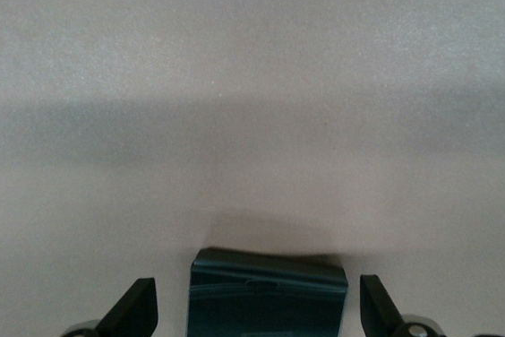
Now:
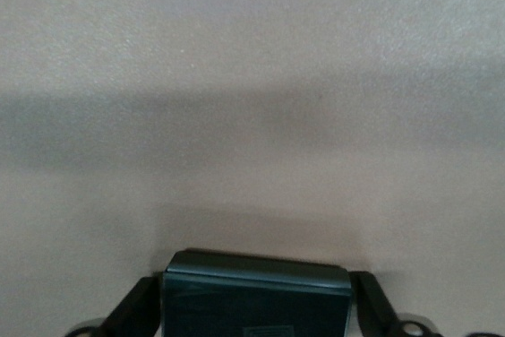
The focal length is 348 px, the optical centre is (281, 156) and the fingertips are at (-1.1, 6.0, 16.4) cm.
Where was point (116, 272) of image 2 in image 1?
[149, 264]
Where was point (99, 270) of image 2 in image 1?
[134, 262]
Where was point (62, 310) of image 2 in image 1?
[100, 296]
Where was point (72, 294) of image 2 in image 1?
[110, 282]
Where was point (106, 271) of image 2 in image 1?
[141, 262]
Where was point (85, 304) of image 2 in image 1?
[120, 291]
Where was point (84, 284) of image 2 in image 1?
[120, 274]
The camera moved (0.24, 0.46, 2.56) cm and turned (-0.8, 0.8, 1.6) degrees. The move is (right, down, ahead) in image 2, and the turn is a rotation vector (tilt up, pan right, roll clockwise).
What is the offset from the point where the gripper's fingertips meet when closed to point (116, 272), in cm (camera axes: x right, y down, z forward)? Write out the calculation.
Same point in image 1: (149, 264)
Lens distortion: small
With the camera's turn undone = (149, 264) rotated by (0.8, -0.8, -1.6) degrees = (147, 263)
Shift in x = 147 - 116 = 31 px
Pixels from centre = 147 - 281 = -134 px
Depth = (focal length · move right - pixels from centre · move ahead) / shift = (348 · 0.24 - (-134) · 2.56) / 31 = (83.52 - (-343.04)) / 31 = 426.56 / 31 = 13.8 cm
Right of the camera = (x - centre x) · depth / focal length = (116 - 281) · 13.8 / 348 = -6.5 cm
Down from the camera = (y - centre y) · depth / focal length = (272 - 156) · 13.8 / 348 = 4.6 cm
From the fingertips = (right, down, depth) - fingertips = (-6.5, 4.6, 13.8) - (-1.1, 6.0, 16.4) = (-5.4, -1.4, -2.6) cm
Between the fingers? no
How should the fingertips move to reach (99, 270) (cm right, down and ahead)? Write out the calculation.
Same point in image 1: (134, 262)
Lens distortion: small
With the camera's turn undone = (134, 262) rotated by (0.8, -0.8, -1.6) degrees = (132, 261)
Shift in x = 132 - 99 = 33 px
Pixels from centre = 132 - 281 = -149 px
Depth = (focal length · move right - pixels from centre · move ahead) / shift = (348 · 0.24 - (-149) · 2.56) / 33 = (83.52 - (-381.44)) / 33 = 464.96 / 33 = 14.1 cm
Right of the camera = (x - centre x) · depth / focal length = (99 - 281) · 14.1 / 348 = -7.4 cm
Down from the camera = (y - centre y) · depth / focal length = (270 - 156) · 14.1 / 348 = 4.6 cm
From the fingertips = (right, down, depth) - fingertips = (-7.4, 4.6, 14.1) - (-1.1, 6.0, 16.4) = (-6.3, -1.4, -2.3) cm
Between the fingers? no
